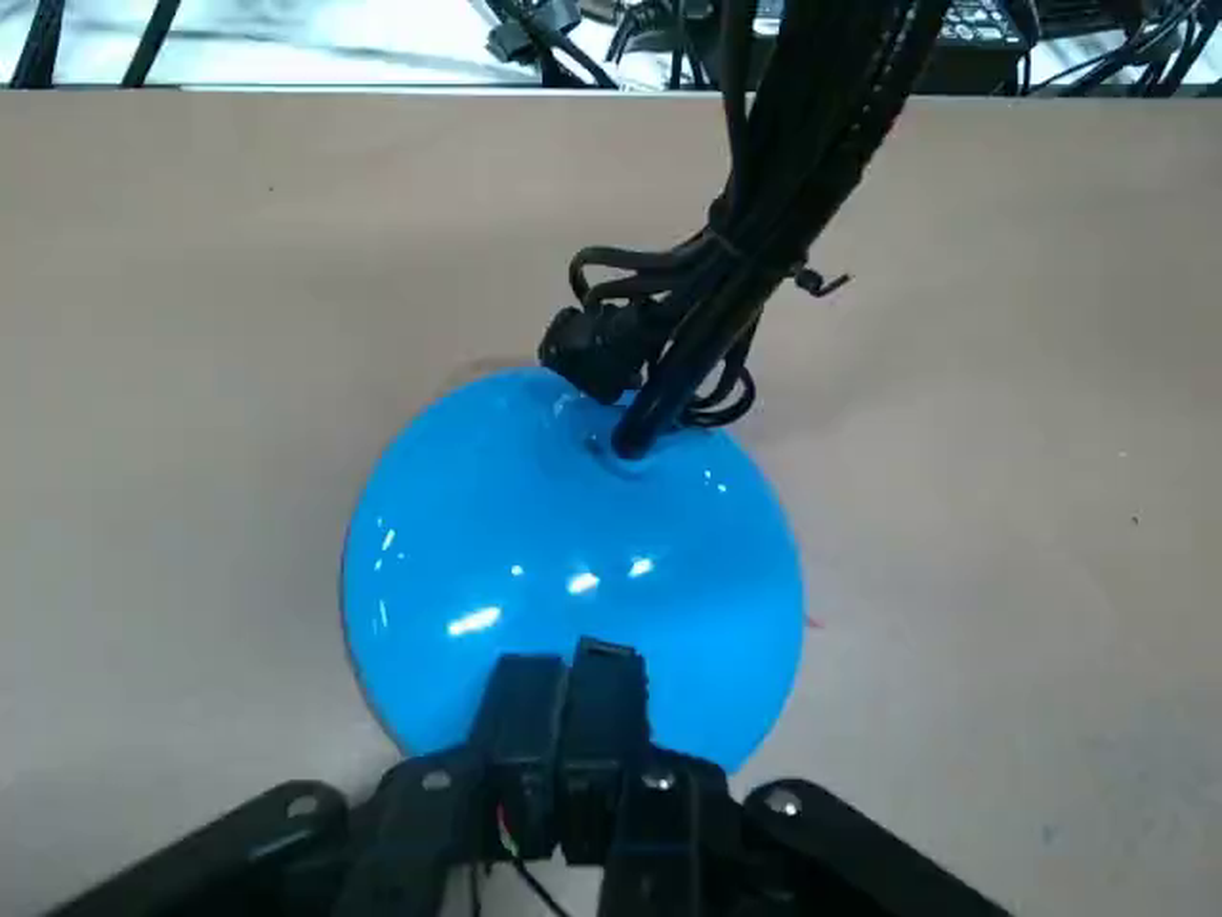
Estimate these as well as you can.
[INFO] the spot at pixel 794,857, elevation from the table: 0.124 m.
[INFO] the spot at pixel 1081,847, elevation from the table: 0.000 m.
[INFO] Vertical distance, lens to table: 0.215 m.
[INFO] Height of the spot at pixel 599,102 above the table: 0.000 m.
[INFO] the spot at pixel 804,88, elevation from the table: 0.145 m.
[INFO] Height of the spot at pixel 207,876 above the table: 0.110 m.
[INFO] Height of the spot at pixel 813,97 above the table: 0.144 m.
